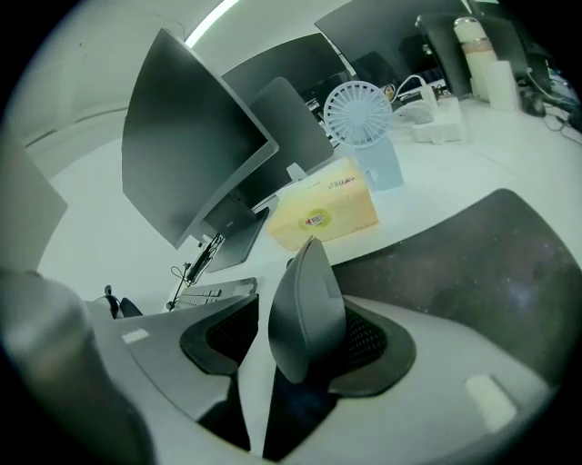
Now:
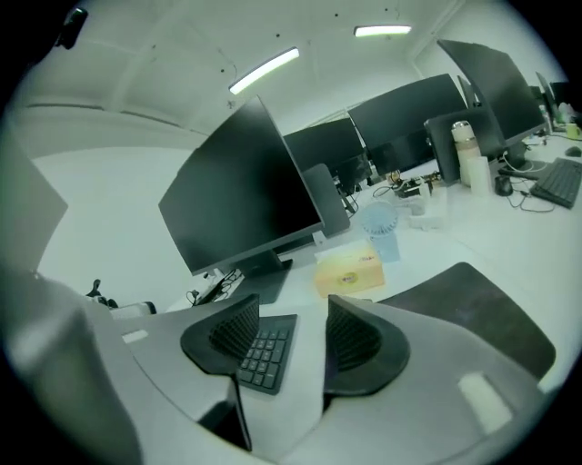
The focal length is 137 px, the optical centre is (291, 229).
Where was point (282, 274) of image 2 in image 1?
[256, 227]
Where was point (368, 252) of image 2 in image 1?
[346, 173]
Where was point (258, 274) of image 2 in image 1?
[235, 232]
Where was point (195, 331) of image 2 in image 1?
on the gripper
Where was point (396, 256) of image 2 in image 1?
[397, 179]
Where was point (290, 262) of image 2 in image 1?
[266, 211]
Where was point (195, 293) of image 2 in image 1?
[187, 266]
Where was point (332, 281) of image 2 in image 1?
[292, 226]
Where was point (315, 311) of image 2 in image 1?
[280, 270]
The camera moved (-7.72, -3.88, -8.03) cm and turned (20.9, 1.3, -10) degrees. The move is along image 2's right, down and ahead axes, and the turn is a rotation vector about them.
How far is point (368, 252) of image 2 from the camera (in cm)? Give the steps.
In image 1: (346, 173)
Lens distortion: too large to triangulate
Depth ≈ 22.1 cm
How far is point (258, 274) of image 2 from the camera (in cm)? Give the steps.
In image 1: (235, 232)
Lens distortion: small
Corrected for the turn = (235, 232) rotated by (-20.9, -1.3, 10) degrees = (223, 273)
Disparity in x = 223 − 258 = -35 px
Pixels from centre = 223 − 291 = -68 px
Depth = (focal length × move right − pixels from centre × move ahead) / disparity = (137 × (-7.72) − (-68) × (-8.03)) / (-35) = (-1057.64 − 546.04) / (-35) = -1603.68 / (-35) = 45.8 cm
